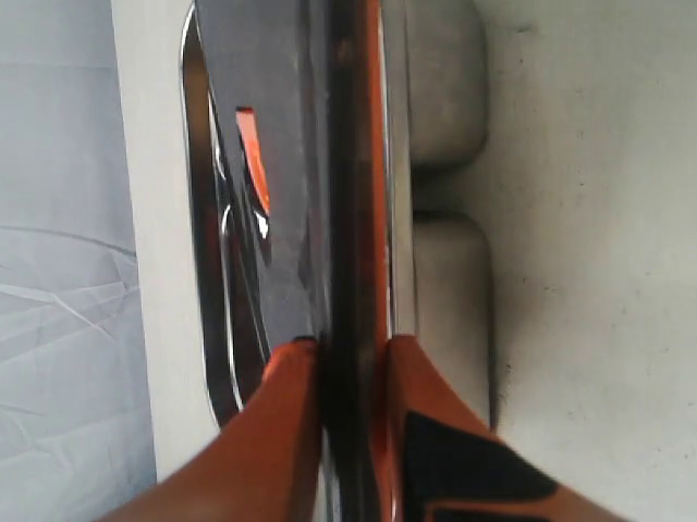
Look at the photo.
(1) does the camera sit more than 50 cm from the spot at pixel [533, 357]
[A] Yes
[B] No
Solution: B
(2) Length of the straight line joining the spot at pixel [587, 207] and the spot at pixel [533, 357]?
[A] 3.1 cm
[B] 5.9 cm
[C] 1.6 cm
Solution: B
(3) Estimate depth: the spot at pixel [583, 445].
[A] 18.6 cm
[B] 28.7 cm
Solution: A
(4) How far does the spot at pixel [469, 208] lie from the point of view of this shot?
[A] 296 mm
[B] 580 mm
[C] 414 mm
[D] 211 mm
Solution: D
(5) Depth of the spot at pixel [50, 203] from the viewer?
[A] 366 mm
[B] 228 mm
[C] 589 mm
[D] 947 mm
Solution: C
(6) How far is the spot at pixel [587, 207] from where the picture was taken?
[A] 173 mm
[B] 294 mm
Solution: A
